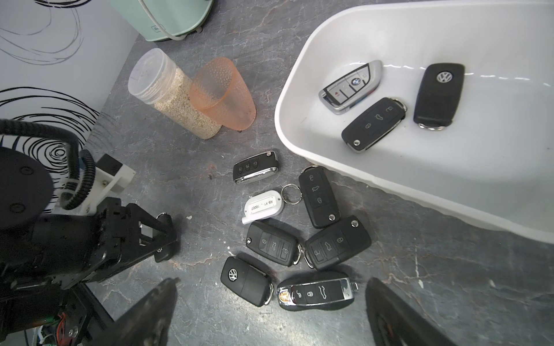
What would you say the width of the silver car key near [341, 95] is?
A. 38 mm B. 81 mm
A.
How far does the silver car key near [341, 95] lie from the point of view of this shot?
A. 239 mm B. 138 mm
A.
